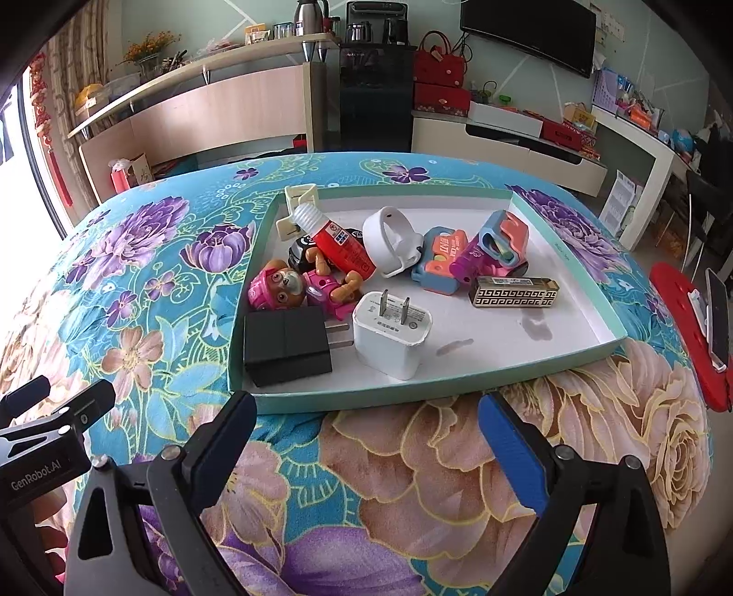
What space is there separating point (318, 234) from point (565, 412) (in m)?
0.22

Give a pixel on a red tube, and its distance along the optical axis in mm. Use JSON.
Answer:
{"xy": [341, 243], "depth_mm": 198}

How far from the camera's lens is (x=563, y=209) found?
0.33 meters

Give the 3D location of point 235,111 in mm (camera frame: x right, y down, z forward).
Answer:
(-673, -1060, 1058)

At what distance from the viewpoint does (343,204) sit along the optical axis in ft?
0.96

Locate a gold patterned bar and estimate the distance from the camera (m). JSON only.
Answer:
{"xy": [516, 291], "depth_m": 0.194}

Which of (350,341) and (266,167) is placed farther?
(266,167)

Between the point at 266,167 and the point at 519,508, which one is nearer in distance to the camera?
the point at 519,508

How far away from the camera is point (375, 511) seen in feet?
0.39

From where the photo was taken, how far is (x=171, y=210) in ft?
1.07

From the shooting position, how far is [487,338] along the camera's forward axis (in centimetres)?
18.8

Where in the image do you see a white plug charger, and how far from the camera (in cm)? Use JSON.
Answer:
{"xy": [394, 335], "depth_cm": 14.3}

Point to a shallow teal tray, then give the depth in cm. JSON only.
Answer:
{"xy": [456, 381], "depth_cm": 14.3}

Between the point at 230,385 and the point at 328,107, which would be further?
the point at 328,107

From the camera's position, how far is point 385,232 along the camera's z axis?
7.87 inches

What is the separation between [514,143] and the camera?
1.09 metres

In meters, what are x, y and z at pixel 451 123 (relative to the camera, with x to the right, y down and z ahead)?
(0.401, -0.893, 1.039)

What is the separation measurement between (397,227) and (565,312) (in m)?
0.17

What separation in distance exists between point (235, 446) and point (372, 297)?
4.20 inches

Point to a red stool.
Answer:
(687, 330)

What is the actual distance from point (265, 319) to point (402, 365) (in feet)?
0.28

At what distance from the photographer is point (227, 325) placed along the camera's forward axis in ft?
0.64

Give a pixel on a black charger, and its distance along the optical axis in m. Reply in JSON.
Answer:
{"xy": [287, 346], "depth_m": 0.154}
